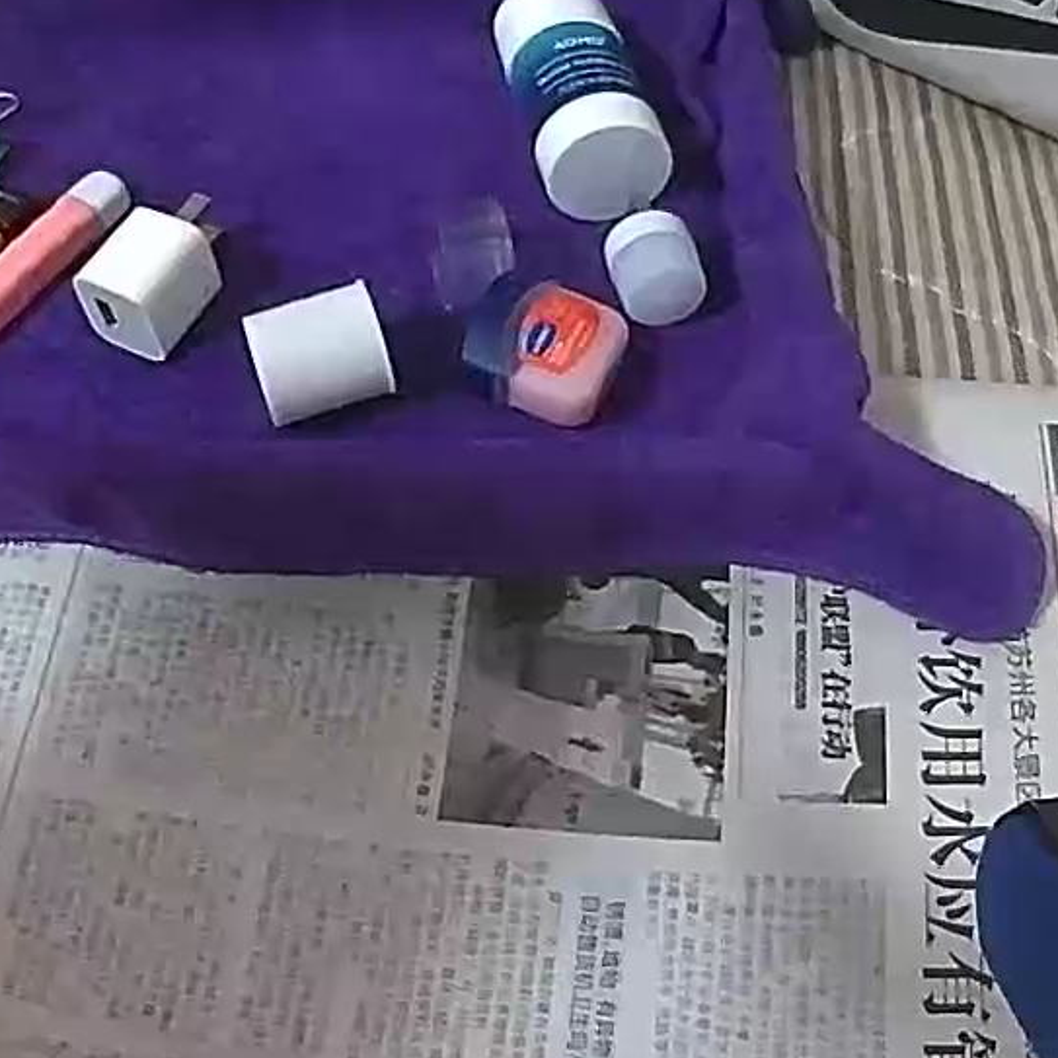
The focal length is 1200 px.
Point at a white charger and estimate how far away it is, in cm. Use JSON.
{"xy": [147, 287], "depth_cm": 29.7}
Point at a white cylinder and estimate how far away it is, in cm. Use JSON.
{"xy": [322, 351], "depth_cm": 28.2}
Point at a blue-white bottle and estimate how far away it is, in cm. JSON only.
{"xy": [579, 98], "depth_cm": 31.5}
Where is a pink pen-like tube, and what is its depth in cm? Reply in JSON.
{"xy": [20, 283], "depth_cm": 32.3}
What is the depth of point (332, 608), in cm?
27.7
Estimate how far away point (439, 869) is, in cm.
24.0
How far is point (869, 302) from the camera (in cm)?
31.9
